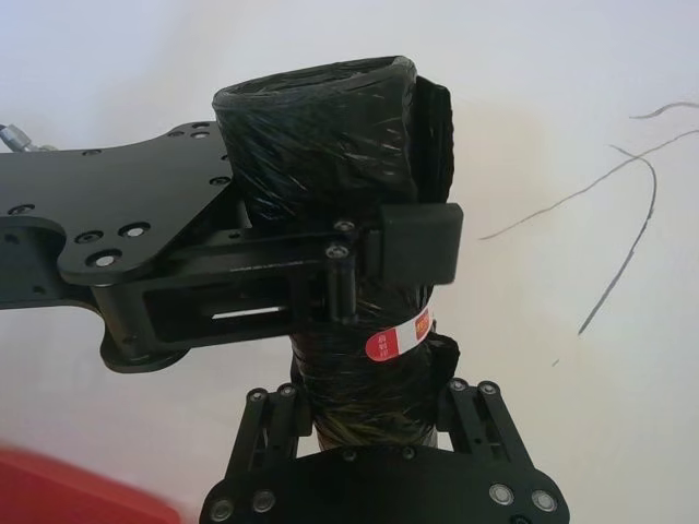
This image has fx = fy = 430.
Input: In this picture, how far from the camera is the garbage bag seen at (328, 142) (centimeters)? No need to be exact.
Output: 10 centimeters
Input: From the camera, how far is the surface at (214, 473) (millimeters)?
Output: 329 millimeters
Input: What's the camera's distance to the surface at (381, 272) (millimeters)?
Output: 99 millimeters
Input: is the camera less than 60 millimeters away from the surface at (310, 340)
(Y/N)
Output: N
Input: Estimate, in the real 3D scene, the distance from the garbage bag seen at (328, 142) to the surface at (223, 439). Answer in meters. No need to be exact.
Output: 0.29 meters
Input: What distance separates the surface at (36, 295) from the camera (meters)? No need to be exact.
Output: 0.10 meters
